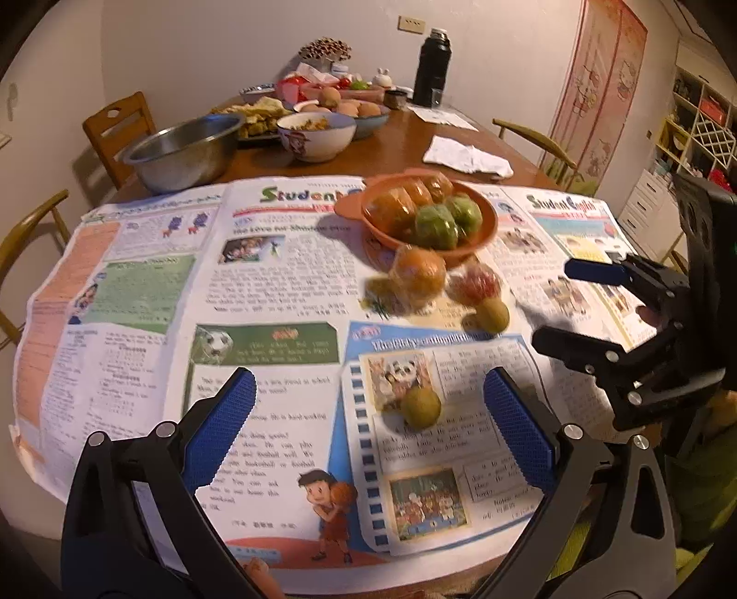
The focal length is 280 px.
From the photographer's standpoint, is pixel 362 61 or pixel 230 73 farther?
pixel 362 61

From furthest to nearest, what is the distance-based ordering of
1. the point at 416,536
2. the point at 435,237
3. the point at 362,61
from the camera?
the point at 362,61 → the point at 435,237 → the point at 416,536

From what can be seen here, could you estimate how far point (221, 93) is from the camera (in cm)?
84.3

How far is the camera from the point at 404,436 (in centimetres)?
14.7

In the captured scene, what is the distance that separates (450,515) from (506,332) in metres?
0.141

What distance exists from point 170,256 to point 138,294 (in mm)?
52

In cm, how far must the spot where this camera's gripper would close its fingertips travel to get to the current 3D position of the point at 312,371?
5.4

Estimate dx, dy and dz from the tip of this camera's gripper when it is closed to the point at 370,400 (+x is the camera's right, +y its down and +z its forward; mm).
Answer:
(1, 28, 30)

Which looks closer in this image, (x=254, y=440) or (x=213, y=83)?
(x=254, y=440)

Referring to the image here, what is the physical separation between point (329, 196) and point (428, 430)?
0.826 feet

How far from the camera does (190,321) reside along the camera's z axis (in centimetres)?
18.1

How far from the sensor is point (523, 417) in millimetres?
76

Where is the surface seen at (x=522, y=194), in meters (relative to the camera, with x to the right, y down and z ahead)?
(0.244, -0.158, 0.381)

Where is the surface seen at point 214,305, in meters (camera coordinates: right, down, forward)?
(-0.116, 0.008, 0.193)

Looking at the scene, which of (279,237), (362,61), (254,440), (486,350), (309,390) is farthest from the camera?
(362,61)

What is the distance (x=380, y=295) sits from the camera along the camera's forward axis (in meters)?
0.216

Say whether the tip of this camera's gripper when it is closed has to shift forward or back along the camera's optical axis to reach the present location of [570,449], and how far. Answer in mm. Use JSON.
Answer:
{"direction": "back", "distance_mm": 75}

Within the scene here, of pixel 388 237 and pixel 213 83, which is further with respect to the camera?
pixel 213 83

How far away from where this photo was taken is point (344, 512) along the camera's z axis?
4.54 inches

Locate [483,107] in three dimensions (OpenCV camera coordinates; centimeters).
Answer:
(59.3, -96.2, 114.3)

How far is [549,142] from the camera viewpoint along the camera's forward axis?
0.958m

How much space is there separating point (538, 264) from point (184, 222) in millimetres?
392

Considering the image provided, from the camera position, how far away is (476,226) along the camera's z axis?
248 mm

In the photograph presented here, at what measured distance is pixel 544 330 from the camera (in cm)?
13.3

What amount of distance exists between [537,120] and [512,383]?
1810mm

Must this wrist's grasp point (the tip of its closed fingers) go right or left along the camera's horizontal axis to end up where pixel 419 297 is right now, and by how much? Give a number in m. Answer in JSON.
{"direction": "right", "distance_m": 0.036}

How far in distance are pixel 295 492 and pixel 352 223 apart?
234mm
